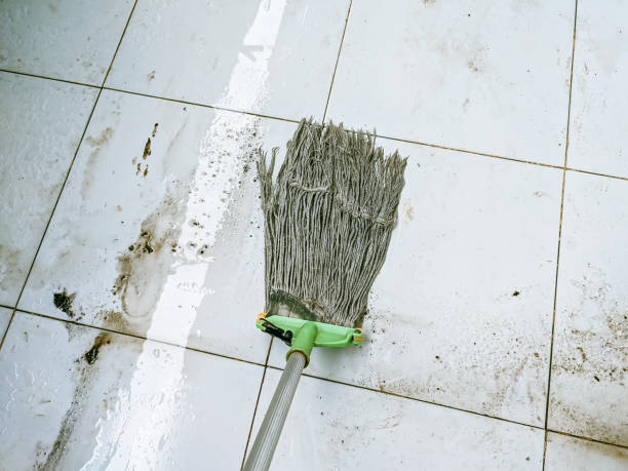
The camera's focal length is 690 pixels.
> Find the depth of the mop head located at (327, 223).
111.9 centimetres.
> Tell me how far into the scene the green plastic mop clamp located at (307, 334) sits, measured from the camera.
103.8 centimetres.
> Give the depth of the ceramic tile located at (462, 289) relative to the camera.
114.4 centimetres.
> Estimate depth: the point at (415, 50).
126.1 centimetres.
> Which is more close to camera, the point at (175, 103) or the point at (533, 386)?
The point at (533, 386).
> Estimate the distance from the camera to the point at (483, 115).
121.9 centimetres.
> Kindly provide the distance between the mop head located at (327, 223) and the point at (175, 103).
38.3 centimetres.
